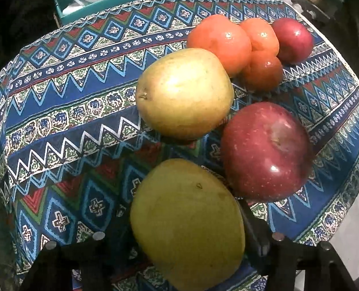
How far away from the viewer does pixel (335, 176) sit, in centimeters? 13.2 cm.
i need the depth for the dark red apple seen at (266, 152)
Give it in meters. It's roughly 0.089 m from the lens.
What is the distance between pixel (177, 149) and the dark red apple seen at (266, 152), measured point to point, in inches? Somewhere around 3.0 in.
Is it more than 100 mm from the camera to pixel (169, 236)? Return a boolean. False
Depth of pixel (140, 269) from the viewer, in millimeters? Roughly 100 mm from the viewpoint.
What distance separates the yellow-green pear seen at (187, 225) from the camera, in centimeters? Looks like 6.8 cm.
